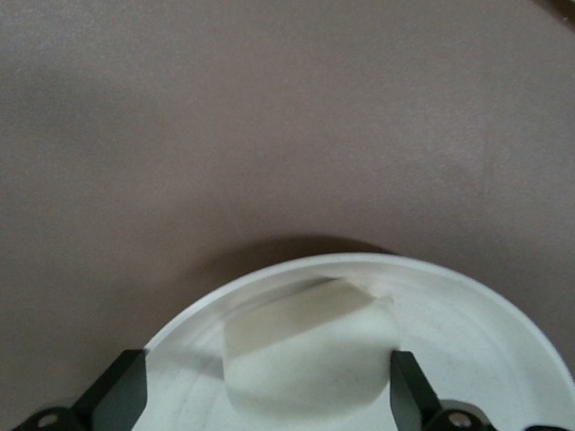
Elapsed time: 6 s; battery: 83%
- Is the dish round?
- Yes, the dish is round.
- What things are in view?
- A white dish, a pale blocky object, two black gripper fingers and a brownish-grey surface are in view.
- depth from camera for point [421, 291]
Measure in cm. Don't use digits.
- seventeen centimetres
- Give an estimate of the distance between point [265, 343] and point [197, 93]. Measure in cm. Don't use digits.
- nine centimetres
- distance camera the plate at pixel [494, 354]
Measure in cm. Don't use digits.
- eighteen centimetres
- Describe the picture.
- A gripper's two black fingers reach over a round white dish holding a pale, rounded, blocky object, on a plain brownish-grey surface.
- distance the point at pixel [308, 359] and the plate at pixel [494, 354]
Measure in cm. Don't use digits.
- nine centimetres
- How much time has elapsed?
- 6 seconds have elapsed.
